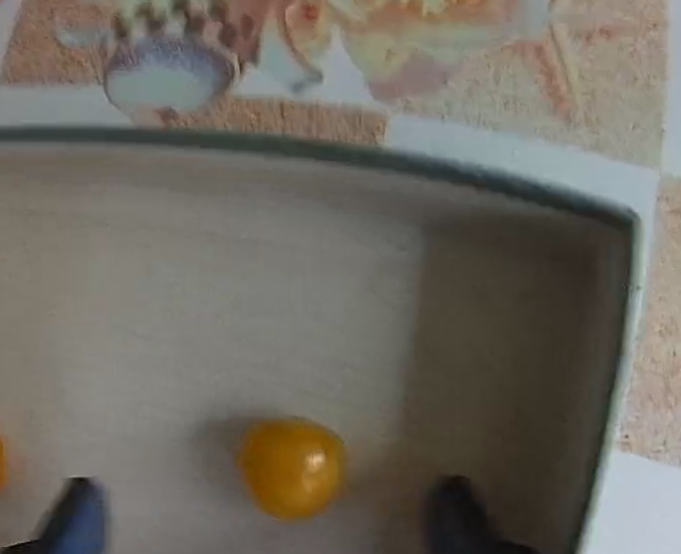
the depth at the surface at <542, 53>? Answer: 13.5 centimetres.
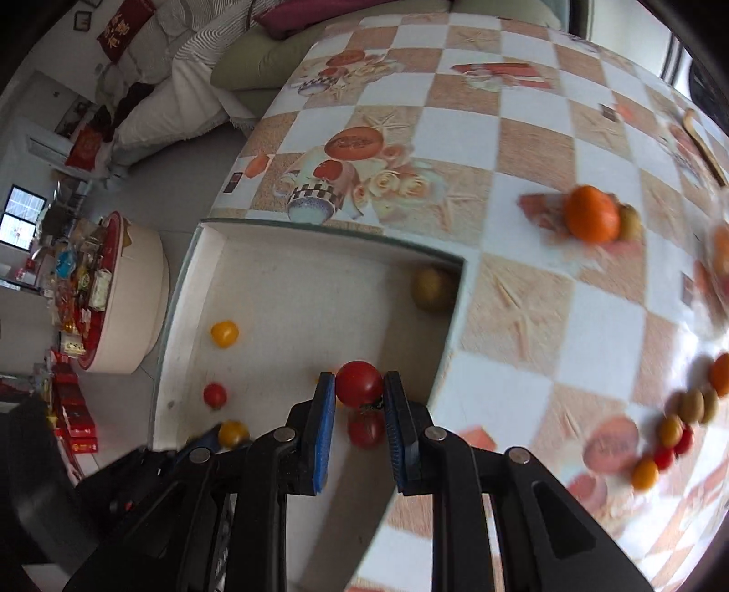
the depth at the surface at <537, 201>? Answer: 15.0 centimetres.
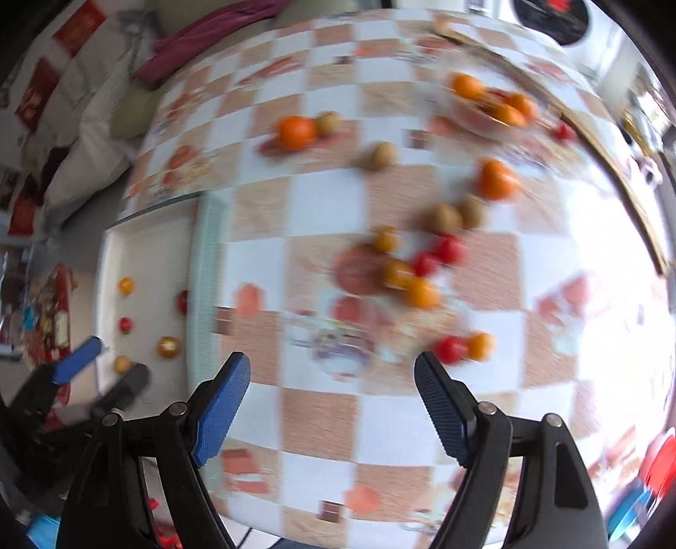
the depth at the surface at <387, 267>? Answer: 17.8 centimetres.
